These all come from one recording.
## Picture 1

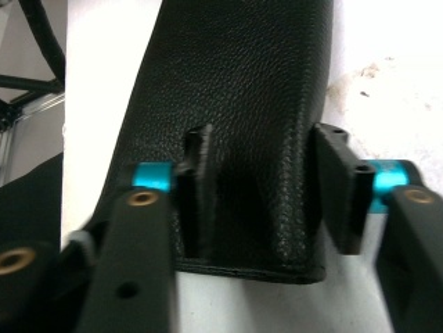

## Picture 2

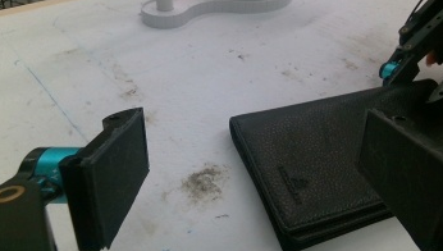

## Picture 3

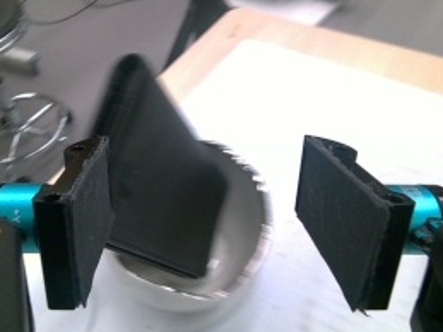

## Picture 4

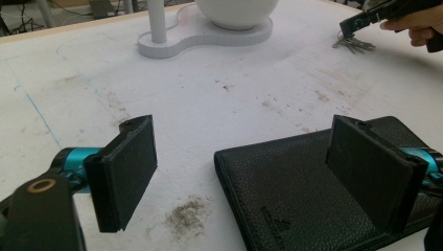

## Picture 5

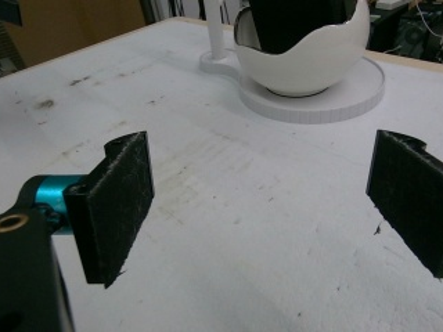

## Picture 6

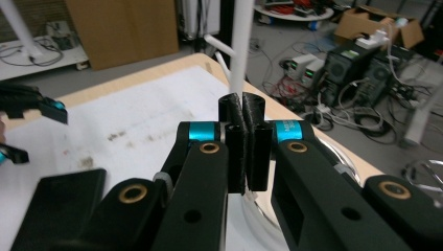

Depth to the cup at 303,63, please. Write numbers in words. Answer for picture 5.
twenty-six centimetres
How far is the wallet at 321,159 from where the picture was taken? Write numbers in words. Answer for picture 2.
eighteen centimetres
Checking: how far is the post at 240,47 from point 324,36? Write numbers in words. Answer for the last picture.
two hundred sixty-four centimetres
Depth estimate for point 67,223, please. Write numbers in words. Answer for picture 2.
fifteen centimetres
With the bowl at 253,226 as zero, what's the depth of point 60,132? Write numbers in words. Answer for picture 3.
eighty-nine centimetres
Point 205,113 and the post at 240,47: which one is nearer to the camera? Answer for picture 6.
the post at 240,47
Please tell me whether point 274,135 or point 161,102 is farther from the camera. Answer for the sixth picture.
point 161,102
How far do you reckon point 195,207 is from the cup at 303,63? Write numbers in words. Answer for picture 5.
sixteen centimetres
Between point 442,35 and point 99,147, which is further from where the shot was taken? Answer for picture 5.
point 442,35
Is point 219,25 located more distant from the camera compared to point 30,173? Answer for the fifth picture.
yes
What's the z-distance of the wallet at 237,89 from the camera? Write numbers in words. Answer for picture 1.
eleven centimetres
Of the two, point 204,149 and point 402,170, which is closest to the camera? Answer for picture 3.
point 204,149
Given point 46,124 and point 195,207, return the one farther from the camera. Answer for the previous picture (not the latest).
point 46,124
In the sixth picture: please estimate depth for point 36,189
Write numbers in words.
thirty-three centimetres
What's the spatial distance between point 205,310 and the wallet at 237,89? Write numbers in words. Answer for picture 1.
eight centimetres
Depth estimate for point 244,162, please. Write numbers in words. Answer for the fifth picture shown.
twenty-six centimetres
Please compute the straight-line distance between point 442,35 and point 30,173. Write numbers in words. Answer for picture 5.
one hundred ninety-four centimetres
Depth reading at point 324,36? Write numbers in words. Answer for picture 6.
two hundred forty-nine centimetres
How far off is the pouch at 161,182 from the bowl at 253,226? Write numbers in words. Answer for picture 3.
eleven centimetres
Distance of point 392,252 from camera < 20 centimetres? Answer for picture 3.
yes
